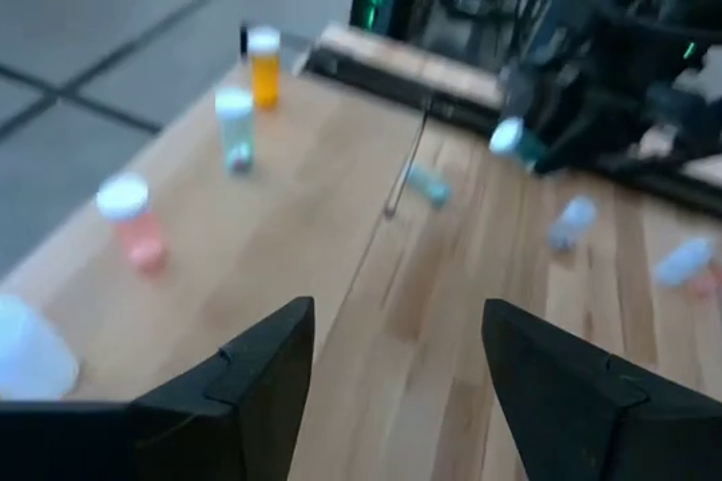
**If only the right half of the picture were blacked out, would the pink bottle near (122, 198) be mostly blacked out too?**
no

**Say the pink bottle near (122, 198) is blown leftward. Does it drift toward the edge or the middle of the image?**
the edge

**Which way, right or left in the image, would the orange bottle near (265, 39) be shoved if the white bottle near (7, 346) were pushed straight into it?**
right

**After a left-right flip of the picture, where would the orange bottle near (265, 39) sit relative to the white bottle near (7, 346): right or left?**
left

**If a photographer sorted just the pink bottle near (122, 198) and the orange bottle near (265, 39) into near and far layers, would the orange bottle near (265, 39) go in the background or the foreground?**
the background

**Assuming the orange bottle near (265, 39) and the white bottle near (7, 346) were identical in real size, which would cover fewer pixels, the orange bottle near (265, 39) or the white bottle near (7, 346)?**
the orange bottle

